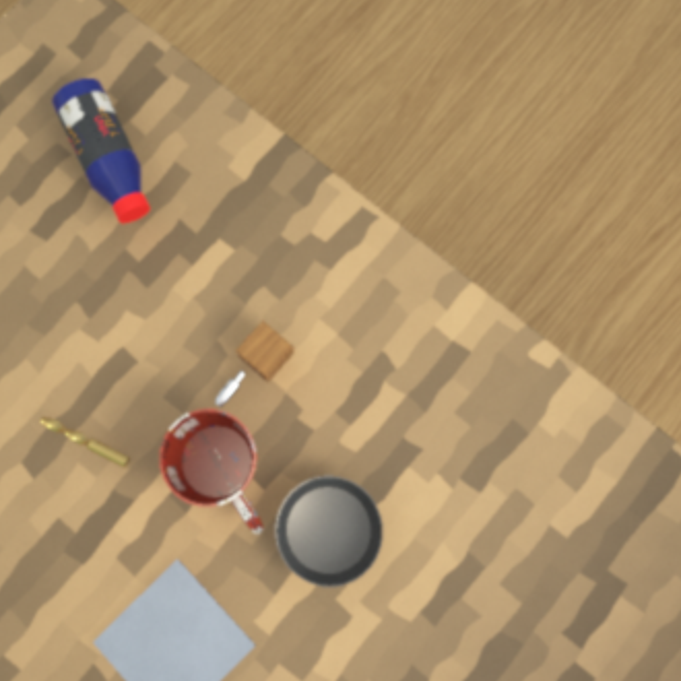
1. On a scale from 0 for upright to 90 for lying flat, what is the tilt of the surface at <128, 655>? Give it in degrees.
90
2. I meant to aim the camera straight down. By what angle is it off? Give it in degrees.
10
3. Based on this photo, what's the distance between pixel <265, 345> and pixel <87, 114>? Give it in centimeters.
25.5
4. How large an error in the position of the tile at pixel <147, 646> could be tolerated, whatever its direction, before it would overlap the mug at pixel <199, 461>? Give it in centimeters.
5.3
